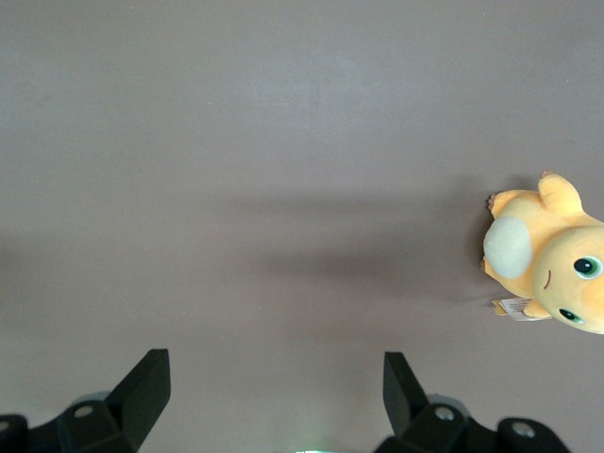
Q: Is point <130, 262> out past 100 cm from the camera?
A: no
Q: What distance separates point <209, 254> from the camera?
A: 59.4 cm
Q: Estimate how far from the lens point <109, 253> is.
A: 59.6 cm
Q: Estimate, in the real 3D scene, the distance from point <130, 262> to point <511, 108>.
A: 61.1 cm
Q: Point <511, 108> is how far from the camera?
A: 52.1 cm
Q: For this image, determine the depth of point <192, 237>.
A: 58.5 cm
